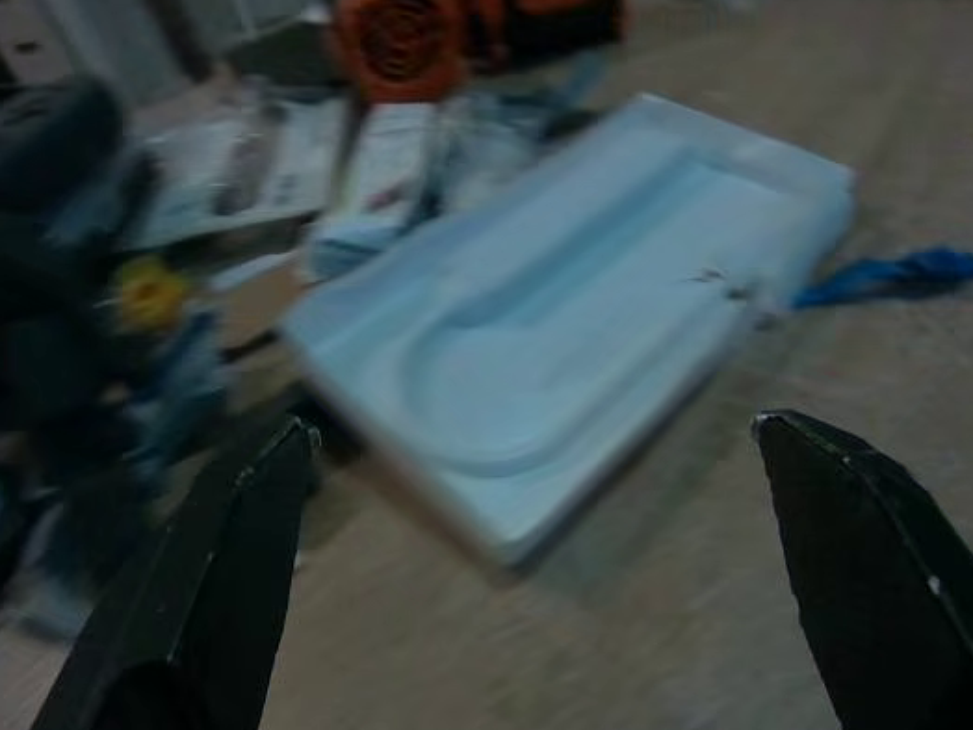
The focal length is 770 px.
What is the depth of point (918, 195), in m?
0.294
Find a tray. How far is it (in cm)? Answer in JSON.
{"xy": [570, 324], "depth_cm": 25.6}
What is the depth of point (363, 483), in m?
0.252
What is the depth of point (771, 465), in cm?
10.8
